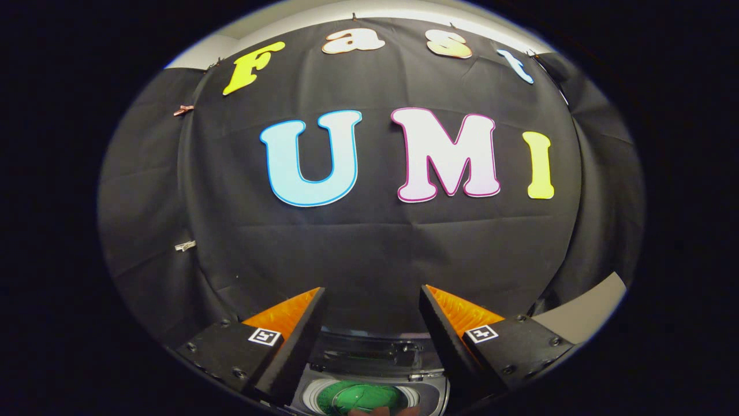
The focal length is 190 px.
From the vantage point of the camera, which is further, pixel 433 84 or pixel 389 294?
pixel 389 294

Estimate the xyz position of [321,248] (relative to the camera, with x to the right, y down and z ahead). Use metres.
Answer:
(-0.165, 0.114, 0.563)

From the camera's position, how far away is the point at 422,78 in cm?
43.0

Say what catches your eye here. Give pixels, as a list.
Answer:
- small washing machine (430, 387)

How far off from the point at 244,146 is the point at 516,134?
94.0 centimetres

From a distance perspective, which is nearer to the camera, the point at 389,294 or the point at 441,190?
the point at 441,190

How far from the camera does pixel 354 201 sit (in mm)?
534

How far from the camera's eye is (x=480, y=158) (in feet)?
1.66

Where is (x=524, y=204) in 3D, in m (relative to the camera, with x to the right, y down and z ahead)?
(0.552, -0.047, 0.536)

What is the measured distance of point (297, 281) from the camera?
589mm

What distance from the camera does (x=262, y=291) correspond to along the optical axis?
60.9 cm

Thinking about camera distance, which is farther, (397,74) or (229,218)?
(229,218)

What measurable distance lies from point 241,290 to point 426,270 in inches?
30.67

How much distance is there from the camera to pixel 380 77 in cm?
43.2

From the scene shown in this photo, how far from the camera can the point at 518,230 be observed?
21.95 inches

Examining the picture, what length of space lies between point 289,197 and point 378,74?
52.4cm

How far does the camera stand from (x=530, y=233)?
0.56 meters

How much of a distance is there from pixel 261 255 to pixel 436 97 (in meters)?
0.84
